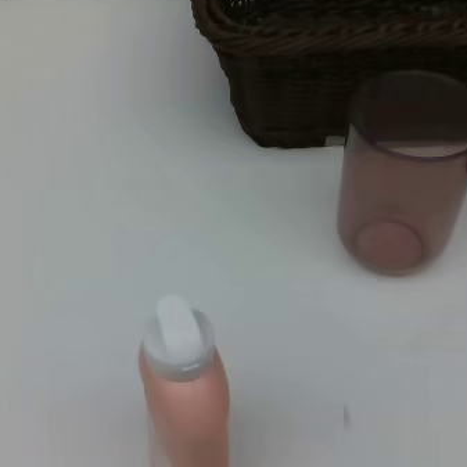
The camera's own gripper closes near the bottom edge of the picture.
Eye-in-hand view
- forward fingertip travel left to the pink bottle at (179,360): 169 millimeters
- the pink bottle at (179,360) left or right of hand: left
